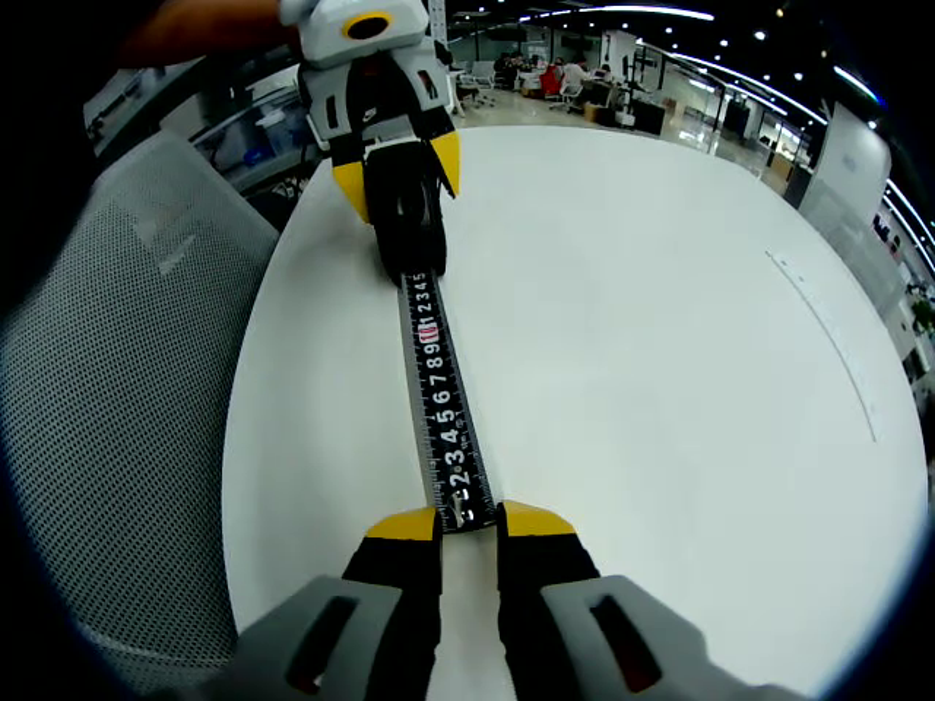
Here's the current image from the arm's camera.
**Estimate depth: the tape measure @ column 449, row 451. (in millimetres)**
It's about 131 mm away.

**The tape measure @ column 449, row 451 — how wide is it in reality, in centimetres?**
Maybe 2.5 cm.

